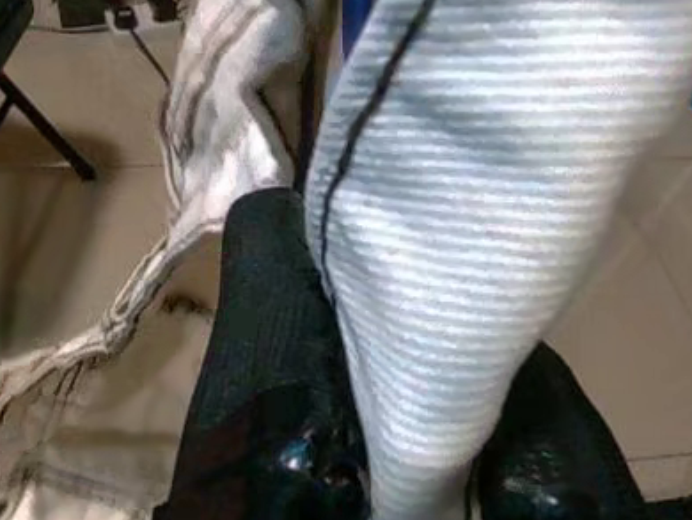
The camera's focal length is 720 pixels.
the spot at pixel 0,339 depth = 36.8 in
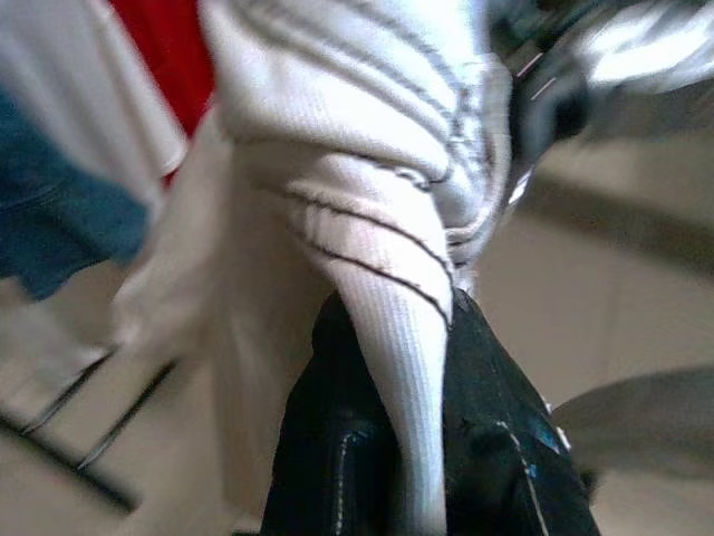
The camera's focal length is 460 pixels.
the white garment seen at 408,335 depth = 2.2 in
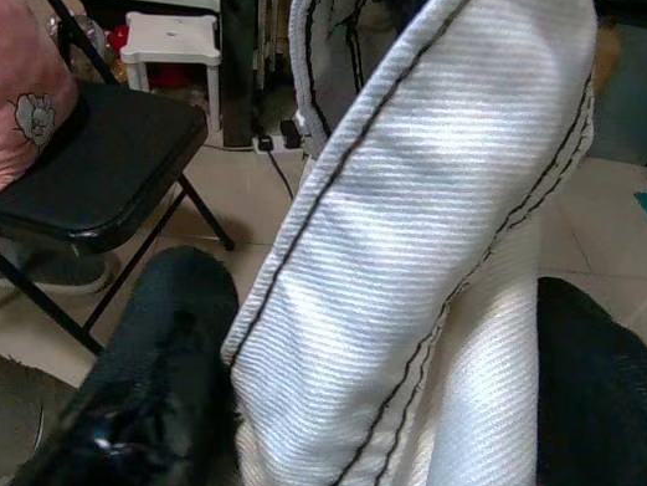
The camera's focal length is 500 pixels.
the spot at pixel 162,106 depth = 35.6 in
